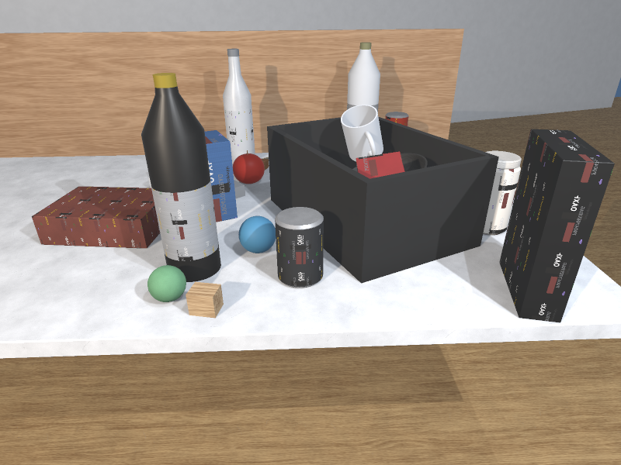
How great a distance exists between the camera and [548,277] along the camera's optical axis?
556mm

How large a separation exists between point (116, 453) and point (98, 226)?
2.142 feet

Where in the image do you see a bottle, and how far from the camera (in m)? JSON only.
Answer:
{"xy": [237, 109], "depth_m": 1.128}

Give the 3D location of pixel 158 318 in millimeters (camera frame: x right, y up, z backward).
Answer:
(-216, -122, -600)

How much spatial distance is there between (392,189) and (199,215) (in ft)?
0.956

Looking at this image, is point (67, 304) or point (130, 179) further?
point (130, 179)

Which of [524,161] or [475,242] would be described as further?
[475,242]

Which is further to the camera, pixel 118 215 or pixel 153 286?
pixel 118 215

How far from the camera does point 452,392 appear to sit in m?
1.227

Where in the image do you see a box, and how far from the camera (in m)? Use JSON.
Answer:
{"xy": [100, 218], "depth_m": 0.755}

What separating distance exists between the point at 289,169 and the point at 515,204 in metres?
0.408

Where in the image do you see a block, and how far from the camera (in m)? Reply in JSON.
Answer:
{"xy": [204, 299], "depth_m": 0.586}

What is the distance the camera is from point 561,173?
1.620ft

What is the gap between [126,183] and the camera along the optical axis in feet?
3.535

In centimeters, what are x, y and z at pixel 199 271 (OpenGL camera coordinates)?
(-17.8, -6.3, -67.5)

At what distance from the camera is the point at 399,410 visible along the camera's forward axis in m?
1.173

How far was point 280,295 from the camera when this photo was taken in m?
0.645

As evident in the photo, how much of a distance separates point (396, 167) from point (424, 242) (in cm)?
13.2

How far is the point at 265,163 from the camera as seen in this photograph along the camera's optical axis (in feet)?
3.792

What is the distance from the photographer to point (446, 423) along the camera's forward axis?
1135 millimetres

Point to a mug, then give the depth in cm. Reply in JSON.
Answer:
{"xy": [362, 134], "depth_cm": 83.8}
